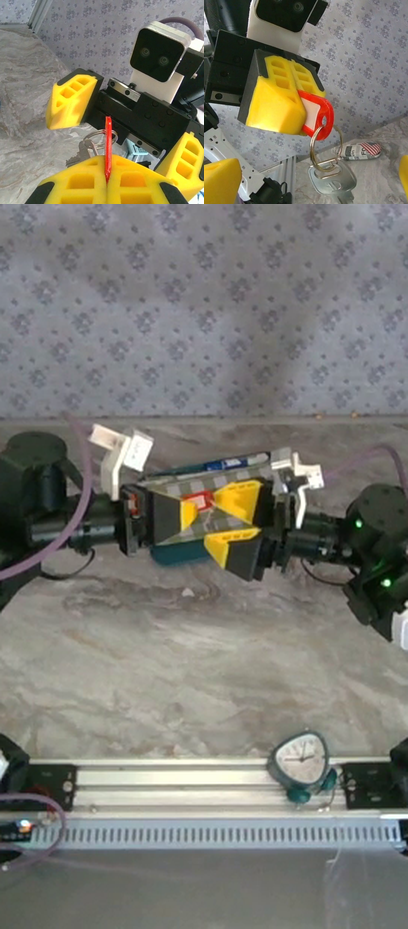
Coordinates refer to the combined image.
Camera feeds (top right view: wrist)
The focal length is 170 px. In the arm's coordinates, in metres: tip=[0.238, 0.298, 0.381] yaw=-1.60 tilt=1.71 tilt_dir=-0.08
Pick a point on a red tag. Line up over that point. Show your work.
Red tag: pixel (316, 109)
Spot straight below the gripper: (319, 164)
Error right in the image ≈ 0.009 m
Error up in the image ≈ 0.008 m
Image right, in the arm's axes = (cos(yaw), sin(yaw)) = (cos(-1.60), sin(-1.60)) = (-0.029, -1.000)
Image up, in the arm's axes = (-sin(yaw), cos(yaw)) = (1.000, -0.029)
Move = error right × image right + error up × image up = 0.009 × (-0.029, -1.000) + 0.008 × (1.000, -0.029) = (0.008, -0.009) m
New position = tip + move = (0.238, 0.298) + (0.008, -0.009) = (0.246, 0.289) m
Distance to move = √(0.008² + (-0.009)²) = 0.012 m
Lined up before moving (within 0.02 m)? 0.012 < 0.02, so yes
